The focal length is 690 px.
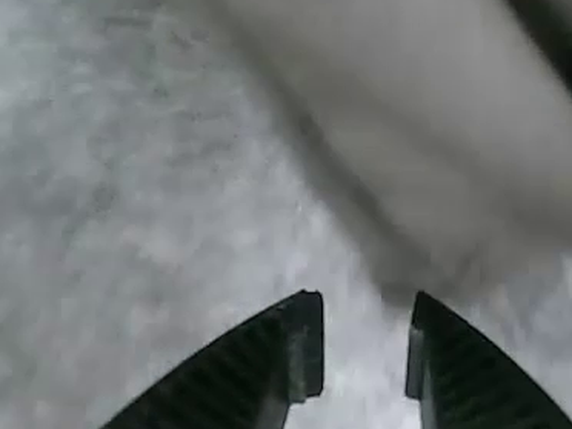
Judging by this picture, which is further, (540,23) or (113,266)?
(113,266)

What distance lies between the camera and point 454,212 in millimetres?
144

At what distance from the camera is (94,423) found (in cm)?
18.8

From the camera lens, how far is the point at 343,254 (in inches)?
6.00

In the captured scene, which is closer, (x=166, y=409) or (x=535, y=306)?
(x=166, y=409)

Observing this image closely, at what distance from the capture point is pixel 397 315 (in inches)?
6.24

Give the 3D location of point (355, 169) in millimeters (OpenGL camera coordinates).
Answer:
(14, 9, -142)

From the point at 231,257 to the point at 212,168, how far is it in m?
0.022

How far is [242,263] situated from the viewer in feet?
0.516

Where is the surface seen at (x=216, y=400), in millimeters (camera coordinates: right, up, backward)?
(-10, -27, -104)

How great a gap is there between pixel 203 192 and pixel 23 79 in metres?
0.041

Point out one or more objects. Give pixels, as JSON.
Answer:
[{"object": "dark shirt", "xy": [511, 16]}]

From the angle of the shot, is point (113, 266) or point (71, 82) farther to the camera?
point (113, 266)

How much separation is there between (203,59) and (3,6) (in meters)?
0.038

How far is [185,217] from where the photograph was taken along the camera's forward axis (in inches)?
6.06

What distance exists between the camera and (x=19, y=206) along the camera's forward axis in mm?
159

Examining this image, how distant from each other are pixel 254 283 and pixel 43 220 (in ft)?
0.156

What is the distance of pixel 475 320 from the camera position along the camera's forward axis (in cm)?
15.7
